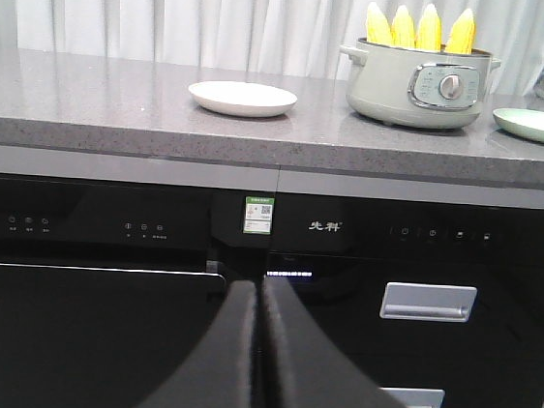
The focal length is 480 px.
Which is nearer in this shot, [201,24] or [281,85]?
[281,85]

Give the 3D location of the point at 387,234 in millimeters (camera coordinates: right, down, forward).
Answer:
(190, 50, 800)

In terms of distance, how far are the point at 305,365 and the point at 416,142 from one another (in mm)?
738

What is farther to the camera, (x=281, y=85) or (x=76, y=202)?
(x=281, y=85)

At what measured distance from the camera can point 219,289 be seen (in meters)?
0.80

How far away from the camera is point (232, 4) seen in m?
1.20

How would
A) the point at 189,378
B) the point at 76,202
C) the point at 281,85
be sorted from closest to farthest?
the point at 189,378 → the point at 76,202 → the point at 281,85

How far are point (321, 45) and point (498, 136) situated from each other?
1.836ft

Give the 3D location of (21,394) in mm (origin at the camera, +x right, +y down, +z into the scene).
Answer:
(-448, 342, 864)

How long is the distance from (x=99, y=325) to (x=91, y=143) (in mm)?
322

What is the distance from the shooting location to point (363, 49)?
84.2cm

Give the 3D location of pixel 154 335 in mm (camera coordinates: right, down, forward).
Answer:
(-204, 228, 838)

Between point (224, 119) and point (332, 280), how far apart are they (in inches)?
12.95

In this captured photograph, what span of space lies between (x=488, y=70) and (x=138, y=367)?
794 mm

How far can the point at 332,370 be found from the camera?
7.8 centimetres

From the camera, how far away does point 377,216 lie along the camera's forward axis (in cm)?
78.4

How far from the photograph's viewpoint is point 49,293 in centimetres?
78.1

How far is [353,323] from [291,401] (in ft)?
2.73

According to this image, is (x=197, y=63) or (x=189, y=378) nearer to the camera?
(x=189, y=378)

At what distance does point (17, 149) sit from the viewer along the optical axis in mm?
686

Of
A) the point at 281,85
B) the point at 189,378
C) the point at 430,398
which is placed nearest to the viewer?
the point at 189,378

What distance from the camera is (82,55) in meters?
1.21

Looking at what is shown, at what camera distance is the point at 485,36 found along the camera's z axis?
1305mm
